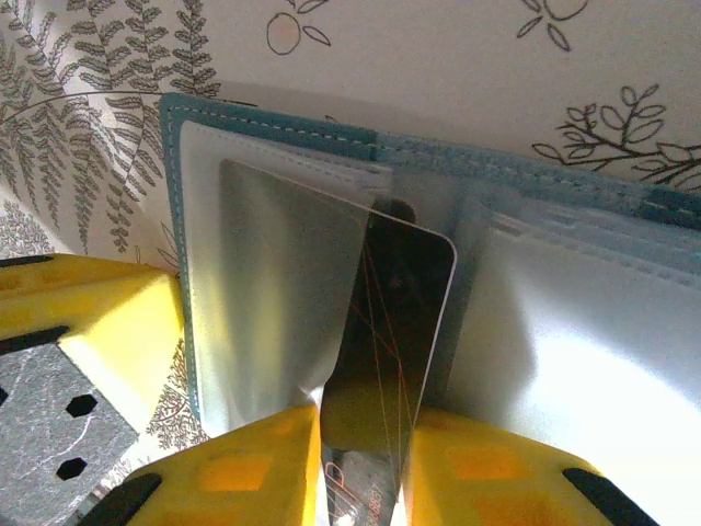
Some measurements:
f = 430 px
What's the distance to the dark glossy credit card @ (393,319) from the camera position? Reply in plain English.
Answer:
Looks like 8.1 cm.
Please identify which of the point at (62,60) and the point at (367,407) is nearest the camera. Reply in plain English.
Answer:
I'd say the point at (367,407).
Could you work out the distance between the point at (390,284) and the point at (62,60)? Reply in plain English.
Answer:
My estimate is 12.2 cm.
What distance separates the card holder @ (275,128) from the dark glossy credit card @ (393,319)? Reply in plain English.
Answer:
About 4.6 cm.
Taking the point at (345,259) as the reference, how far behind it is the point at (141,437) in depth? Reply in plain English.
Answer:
The gap is 9.3 cm.
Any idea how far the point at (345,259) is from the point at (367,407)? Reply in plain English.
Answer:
That's roughly 3.2 cm.
